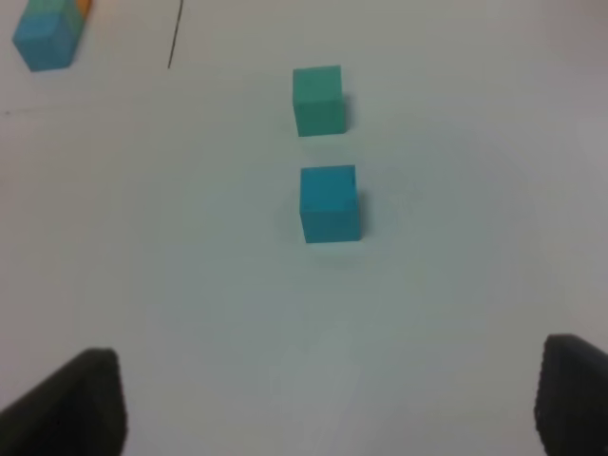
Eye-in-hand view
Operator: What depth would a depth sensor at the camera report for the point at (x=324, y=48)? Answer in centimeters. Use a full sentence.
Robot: Seen from the camera, the point at (x=324, y=48) lies at a depth of 53.3 centimeters.
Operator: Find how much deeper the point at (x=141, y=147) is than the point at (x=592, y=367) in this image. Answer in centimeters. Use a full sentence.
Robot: From the viewpoint, the point at (x=141, y=147) is farther than the point at (x=592, y=367) by approximately 36.7 centimeters.
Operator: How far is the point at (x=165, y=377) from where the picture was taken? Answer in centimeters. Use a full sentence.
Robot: The point at (x=165, y=377) has a depth from the camera of 34.8 centimeters.
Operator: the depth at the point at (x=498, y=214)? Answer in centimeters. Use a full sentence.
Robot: Along the camera's viewing axis, the point at (x=498, y=214) is 41.0 centimeters out.
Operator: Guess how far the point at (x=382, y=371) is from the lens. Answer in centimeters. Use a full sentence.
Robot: Seen from the camera, the point at (x=382, y=371) lies at a depth of 34.7 centimeters.
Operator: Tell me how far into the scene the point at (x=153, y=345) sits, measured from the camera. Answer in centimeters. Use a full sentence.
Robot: The camera sees the point at (x=153, y=345) at a depth of 36.1 centimeters.
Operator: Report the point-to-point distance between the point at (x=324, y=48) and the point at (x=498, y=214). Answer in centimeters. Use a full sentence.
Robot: The 3D distance between the point at (x=324, y=48) and the point at (x=498, y=214) comes to 23.1 centimeters.
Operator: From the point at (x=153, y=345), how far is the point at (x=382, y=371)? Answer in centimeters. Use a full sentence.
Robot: Going straight from the point at (x=153, y=345) to the point at (x=382, y=371) covers 14.2 centimeters.
